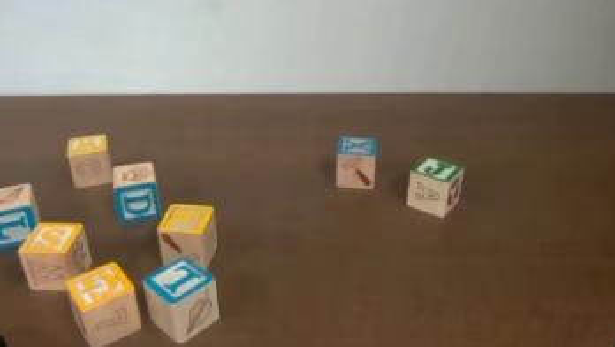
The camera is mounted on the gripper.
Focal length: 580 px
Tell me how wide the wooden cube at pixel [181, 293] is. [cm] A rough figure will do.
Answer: approx. 4 cm
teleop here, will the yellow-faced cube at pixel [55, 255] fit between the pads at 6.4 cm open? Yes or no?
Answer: yes
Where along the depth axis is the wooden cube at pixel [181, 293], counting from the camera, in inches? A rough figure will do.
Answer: approx. 12 in
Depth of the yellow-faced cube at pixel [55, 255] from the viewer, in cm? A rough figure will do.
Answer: approx. 35 cm
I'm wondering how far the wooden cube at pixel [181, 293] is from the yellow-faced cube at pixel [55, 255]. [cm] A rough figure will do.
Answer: approx. 9 cm
